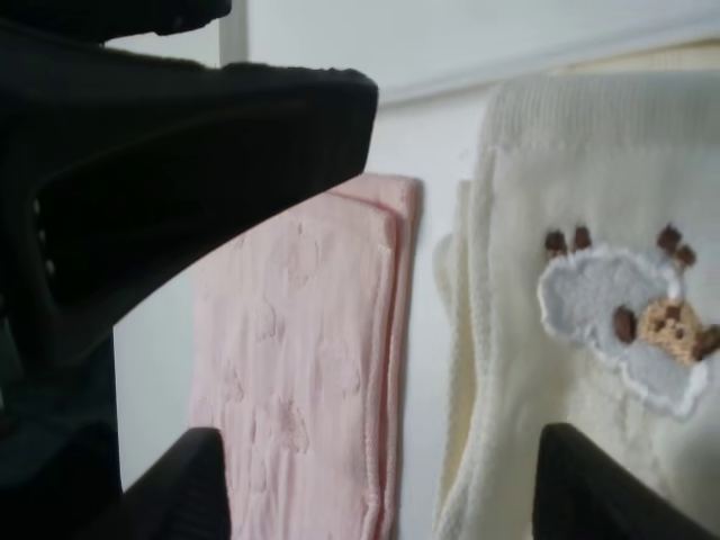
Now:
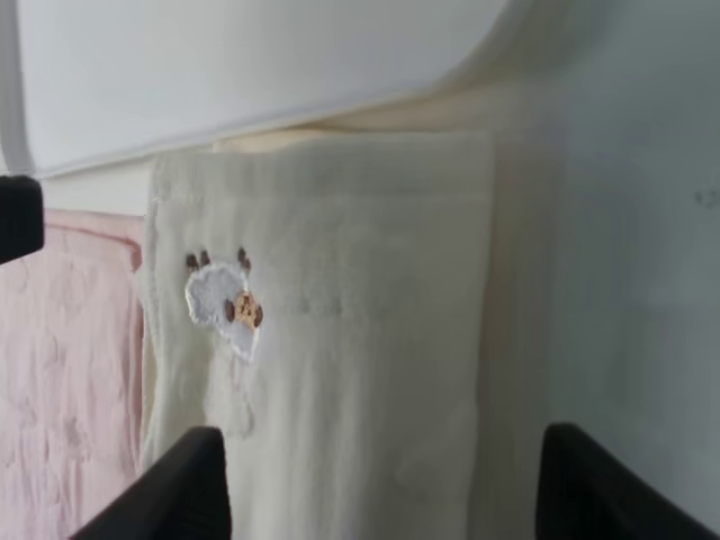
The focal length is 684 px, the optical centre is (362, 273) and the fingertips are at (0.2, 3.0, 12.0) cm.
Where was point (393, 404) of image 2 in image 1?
out of view
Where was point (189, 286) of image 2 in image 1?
[546, 278]
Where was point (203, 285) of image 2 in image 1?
[573, 279]
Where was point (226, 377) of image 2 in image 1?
[611, 425]
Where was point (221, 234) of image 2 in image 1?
[623, 203]
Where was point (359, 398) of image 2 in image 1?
out of view
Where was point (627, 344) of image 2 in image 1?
out of view
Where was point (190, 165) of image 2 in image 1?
[566, 96]
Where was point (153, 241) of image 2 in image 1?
[487, 207]
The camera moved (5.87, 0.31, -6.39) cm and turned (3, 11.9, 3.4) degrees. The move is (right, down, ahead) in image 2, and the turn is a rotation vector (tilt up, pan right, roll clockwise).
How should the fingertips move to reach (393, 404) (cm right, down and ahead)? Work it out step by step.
In image 1: out of view, so can't triangulate
Depth ~ 16.8 cm
Right of the camera = (x - centre x) * depth / focal length = (393 - 362) * 16.8 / 684 = 0.8 cm
Down from the camera = (y - centre y) * depth / focal length = (404 - 273) * 16.8 / 684 = 3.2 cm
From the fingertips = (right, down, depth) - fingertips = (0.8, 3.2, 16.8) - (0.2, 3.0, 12.0) = (0.6, 0.2, 4.8) cm
Between the fingers? no
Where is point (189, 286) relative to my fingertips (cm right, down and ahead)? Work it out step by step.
In image 1: (546, 278)
Lens distortion: small
Corrected for the turn = (546, 278) rotated by (-3, -11.9, -3.4) degrees = (401, 307)
Shift in x = 401 - 189 = 212 px
Pixels from centre = 401 - 362 = 39 px
Depth = (focal length * move right - pixels from centre * move ahead) / shift = (684 * 5.87 - 39 * (-6.39)) / 212 = (4015.08 - (-249.21)) / 212 = 4264.29 / 212 = 20.1 cm
Right of the camera = (x - centre x) * depth / focal length = (189 - 362) * 20.1 / 684 = -5.1 cm
Down from the camera = (y - centre y) * depth / focal length = (286 - 273) * 20.1 / 684 = 0.4 cm
From the fingertips = (right, down, depth) - fingertips = (-5.1, 0.4, 20.1) - (0.2, 3.0, 12.0) = (-5.3, -2.6, 8.1) cm
Between the fingers? no
